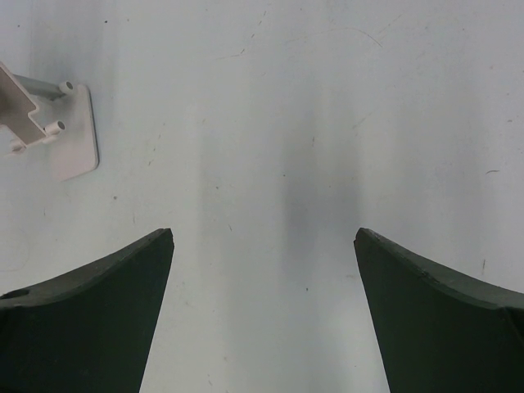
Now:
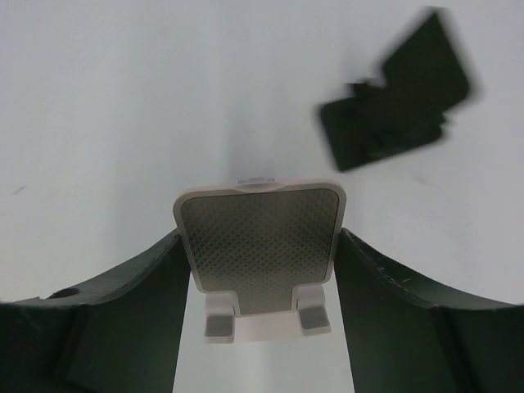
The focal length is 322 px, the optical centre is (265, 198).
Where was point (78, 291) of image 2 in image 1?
on the gripper
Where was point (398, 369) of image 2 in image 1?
on the gripper
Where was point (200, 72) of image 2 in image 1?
out of view
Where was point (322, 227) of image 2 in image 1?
moved
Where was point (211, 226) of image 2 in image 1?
moved
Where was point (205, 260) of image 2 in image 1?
moved
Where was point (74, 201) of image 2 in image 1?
[133, 29]
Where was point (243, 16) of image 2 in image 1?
out of view
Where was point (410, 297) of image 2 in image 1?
on the gripper
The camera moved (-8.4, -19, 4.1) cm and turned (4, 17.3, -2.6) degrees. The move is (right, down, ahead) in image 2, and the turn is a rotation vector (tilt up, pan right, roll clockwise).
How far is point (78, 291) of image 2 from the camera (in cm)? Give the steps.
In image 1: it moves with the camera, so can't triangulate
Estimated depth ≈ 7.6 cm
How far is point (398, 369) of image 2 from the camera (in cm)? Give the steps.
In image 1: it moves with the camera, so can't triangulate
Estimated depth ≈ 7.6 cm
